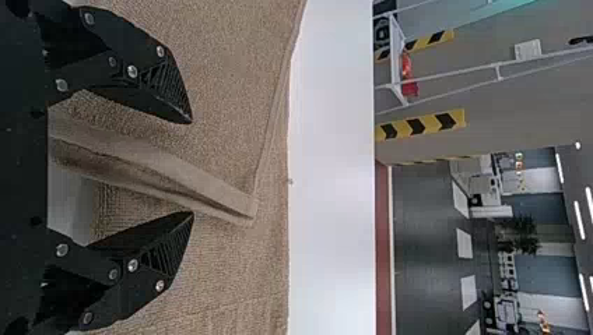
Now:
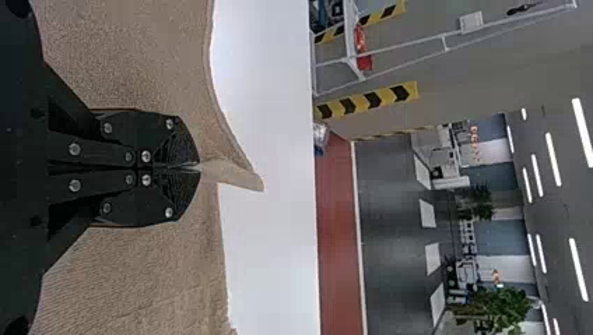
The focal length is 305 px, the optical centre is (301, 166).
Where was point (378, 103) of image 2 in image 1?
[421, 130]
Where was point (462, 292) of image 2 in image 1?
[500, 332]
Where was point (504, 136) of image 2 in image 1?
[552, 164]
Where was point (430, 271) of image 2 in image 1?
[465, 306]
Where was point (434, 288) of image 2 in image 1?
[469, 324]
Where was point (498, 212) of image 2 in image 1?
[544, 247]
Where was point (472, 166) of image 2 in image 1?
[514, 195]
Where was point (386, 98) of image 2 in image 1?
[430, 125]
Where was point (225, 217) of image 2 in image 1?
[297, 284]
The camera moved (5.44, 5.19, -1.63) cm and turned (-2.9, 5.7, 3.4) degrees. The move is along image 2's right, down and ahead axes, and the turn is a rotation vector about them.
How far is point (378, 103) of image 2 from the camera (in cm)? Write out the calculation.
Match in image 1: (421, 130)
Lens distortion: small
With the camera's turn undone = (421, 130) rotated by (2.9, -5.7, -3.4) degrees = (385, 110)
Disparity in x = 385 - 378 = 7 px, too small to triangulate
Depth: about 213.9 cm
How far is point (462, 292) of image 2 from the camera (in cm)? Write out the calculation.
Match in image 1: (500, 332)
Lens distortion: small
With the camera's turn undone = (500, 332) rotated by (2.9, -5.7, -3.4) degrees = (463, 294)
Disparity in y = 294 - 292 = 2 px, too small to triangulate
Depth: about 757.1 cm
